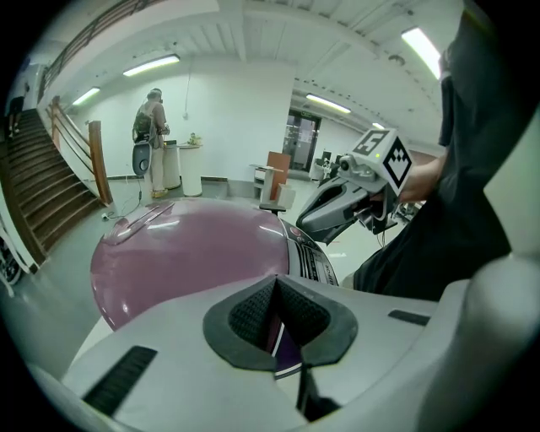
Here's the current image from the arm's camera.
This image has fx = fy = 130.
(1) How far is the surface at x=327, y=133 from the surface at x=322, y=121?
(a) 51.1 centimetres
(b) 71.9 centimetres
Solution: a
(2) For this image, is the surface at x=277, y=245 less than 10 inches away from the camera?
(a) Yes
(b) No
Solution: a
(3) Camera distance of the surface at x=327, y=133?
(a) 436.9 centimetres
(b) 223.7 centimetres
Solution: a
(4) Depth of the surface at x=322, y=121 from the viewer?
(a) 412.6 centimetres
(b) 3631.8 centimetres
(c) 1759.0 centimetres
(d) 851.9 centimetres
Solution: a
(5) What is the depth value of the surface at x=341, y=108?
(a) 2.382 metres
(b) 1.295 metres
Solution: a
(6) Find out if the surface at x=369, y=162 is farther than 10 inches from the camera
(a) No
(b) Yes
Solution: a
